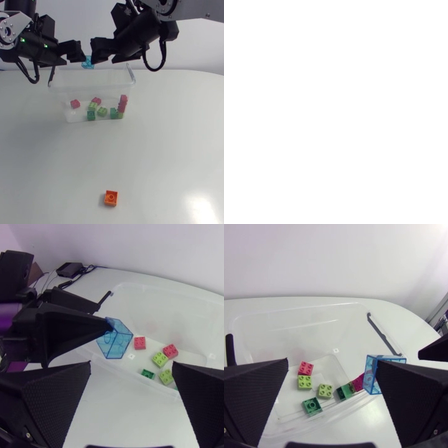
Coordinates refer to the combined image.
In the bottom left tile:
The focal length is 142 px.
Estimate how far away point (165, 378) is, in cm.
32.4
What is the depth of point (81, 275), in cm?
79.9
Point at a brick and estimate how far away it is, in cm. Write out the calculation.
Position in the image: (114, 339)
Edge pixels: (106, 358), (121, 321)
Size in the image = √((121 - 106)² + (358 - 321)²) = 40 px
True size ≈ 4.2 cm
Depth = focal length × true size / size in the image = 142 × 4.2 / 40 = 14.9 cm
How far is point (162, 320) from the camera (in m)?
0.34
